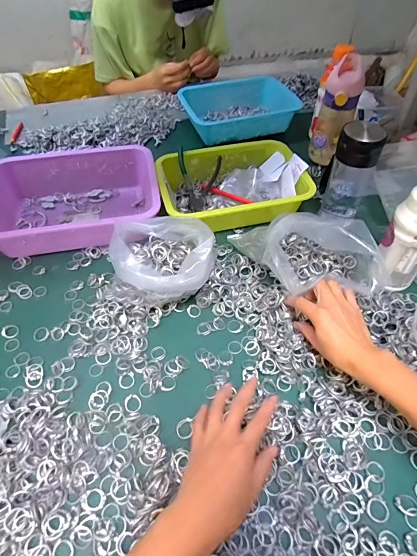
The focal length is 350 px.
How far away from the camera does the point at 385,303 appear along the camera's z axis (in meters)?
0.531

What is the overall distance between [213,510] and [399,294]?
413 millimetres

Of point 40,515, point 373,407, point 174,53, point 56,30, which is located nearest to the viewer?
point 40,515

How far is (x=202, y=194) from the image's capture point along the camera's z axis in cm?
69.0

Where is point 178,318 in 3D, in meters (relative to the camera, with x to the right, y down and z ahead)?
(-0.045, 0.060, 0.524)

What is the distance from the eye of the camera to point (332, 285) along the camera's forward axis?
18.30 inches

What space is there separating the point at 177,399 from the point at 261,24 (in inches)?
89.63

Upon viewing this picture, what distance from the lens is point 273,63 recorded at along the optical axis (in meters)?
1.866

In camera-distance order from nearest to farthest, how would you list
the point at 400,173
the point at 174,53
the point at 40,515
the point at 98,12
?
the point at 40,515
the point at 400,173
the point at 98,12
the point at 174,53

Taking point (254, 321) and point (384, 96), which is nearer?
point (254, 321)

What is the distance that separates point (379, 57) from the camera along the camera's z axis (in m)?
2.143

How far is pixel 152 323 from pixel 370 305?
32.8 centimetres

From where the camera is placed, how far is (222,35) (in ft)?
3.616

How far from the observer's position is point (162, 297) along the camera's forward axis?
0.498 m

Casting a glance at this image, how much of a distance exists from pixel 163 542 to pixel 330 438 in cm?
22.6

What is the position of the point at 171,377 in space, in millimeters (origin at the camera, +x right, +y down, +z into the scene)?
(-50, 132, 464)

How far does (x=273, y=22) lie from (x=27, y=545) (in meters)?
2.461

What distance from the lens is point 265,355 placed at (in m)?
0.474

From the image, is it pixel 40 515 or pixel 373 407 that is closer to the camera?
pixel 40 515

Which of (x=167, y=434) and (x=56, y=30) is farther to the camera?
(x=56, y=30)

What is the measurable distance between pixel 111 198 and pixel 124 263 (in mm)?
271

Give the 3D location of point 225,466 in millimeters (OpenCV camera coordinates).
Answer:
(15, 170, 317)

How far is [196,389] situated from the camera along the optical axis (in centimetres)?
45.9
